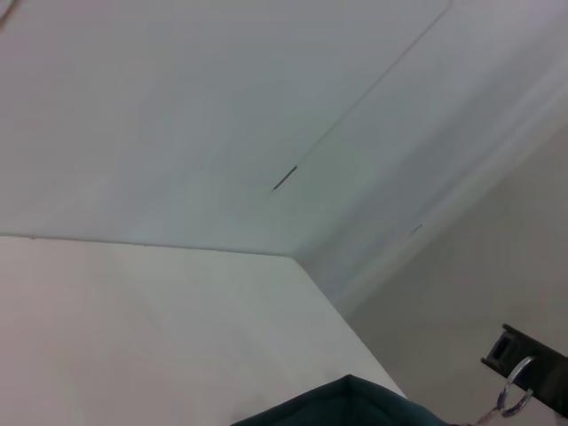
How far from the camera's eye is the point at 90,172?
0.403 meters

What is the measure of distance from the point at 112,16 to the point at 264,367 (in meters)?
0.369

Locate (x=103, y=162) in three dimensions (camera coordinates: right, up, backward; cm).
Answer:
(-13.0, 3.9, -40.4)

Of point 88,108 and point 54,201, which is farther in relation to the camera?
point 54,201

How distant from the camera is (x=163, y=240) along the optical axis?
0.554 meters

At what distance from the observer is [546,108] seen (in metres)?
1.135

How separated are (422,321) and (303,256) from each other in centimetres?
79.0

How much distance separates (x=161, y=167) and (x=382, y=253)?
34.44 inches

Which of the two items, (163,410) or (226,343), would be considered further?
(226,343)

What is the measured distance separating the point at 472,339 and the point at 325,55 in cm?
124.9

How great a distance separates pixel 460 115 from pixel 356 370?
1.347ft

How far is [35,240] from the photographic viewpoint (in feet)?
1.390

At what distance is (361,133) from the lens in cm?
64.9

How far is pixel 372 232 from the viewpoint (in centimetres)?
104.3

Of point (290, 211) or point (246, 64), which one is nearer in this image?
point (246, 64)

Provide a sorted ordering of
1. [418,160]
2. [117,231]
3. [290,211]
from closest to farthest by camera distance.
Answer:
1. [117,231]
2. [290,211]
3. [418,160]

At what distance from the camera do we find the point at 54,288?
1.329 feet

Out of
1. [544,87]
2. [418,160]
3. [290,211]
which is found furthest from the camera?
[544,87]

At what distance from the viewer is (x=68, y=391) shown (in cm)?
34.8

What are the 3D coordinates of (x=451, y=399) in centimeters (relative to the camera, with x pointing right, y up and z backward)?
(48.1, -51.5, -151.9)

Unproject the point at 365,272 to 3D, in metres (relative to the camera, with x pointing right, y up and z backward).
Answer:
(0.205, -0.135, -1.278)

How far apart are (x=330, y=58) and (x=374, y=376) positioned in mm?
479

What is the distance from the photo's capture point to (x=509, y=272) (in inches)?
58.54
